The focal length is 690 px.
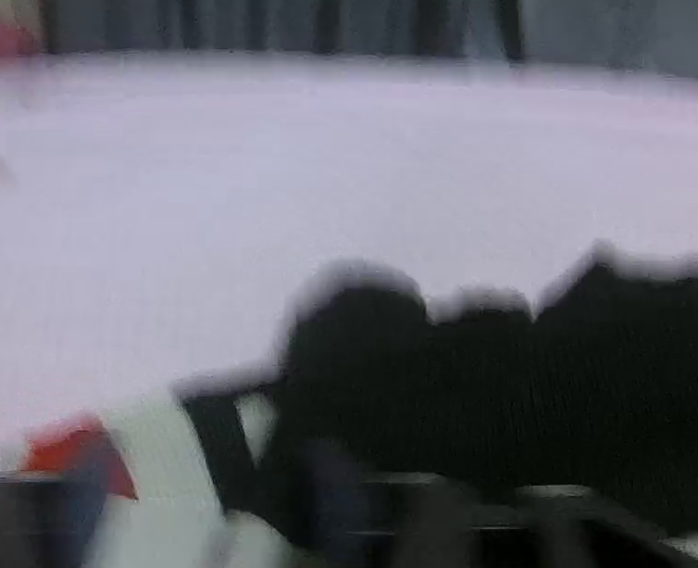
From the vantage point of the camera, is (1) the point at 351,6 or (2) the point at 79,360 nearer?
(2) the point at 79,360

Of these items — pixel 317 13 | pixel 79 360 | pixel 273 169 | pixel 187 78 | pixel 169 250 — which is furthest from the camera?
pixel 317 13

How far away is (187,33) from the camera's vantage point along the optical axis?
1.30 m

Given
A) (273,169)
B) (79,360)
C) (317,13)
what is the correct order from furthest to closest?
(317,13)
(273,169)
(79,360)

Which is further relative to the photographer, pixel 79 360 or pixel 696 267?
pixel 696 267

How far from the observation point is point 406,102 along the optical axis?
36.0cm

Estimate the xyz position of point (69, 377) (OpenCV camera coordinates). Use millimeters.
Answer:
(-81, 28, 192)

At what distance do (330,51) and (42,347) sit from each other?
130.5cm

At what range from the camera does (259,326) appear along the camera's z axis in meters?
0.22

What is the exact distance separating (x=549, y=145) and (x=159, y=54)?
1.15 m

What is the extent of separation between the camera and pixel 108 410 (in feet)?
0.61

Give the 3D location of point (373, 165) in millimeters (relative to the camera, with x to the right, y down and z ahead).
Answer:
(11, -52, 305)

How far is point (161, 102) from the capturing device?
0.33 metres

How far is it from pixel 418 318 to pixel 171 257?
9.0 cm

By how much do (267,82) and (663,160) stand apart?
0.22 meters

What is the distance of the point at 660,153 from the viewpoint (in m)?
0.35

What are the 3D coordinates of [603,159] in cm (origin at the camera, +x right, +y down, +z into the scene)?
(13.2, -6.1, 33.6)

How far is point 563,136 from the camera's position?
351 millimetres

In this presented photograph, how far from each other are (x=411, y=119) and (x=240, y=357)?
18.2 cm

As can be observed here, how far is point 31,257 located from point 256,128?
5.13 inches

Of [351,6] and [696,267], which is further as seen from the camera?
[351,6]

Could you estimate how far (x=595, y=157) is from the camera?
0.34m

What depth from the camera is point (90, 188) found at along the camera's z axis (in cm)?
26.9
